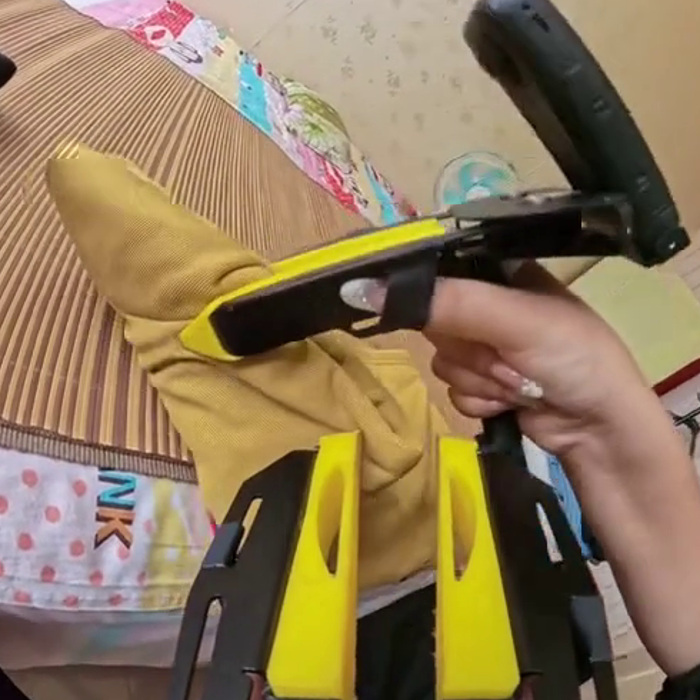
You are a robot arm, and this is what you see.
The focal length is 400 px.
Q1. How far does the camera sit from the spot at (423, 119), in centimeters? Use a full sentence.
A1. From the viewpoint of this photo, the spot at (423, 119) is 206 cm away.

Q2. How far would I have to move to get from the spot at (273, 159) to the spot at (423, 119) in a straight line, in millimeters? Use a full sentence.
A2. A straight line from the spot at (273, 159) to the spot at (423, 119) would be 1423 mm long.

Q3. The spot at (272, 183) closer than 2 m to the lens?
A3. Yes

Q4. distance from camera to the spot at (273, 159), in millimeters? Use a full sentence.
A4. The spot at (273, 159) appears at a camera distance of 1019 mm.

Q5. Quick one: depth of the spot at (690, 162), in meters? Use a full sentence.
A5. Relative to the camera, the spot at (690, 162) sits at a depth of 2.36 m.

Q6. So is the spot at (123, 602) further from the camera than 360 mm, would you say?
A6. No

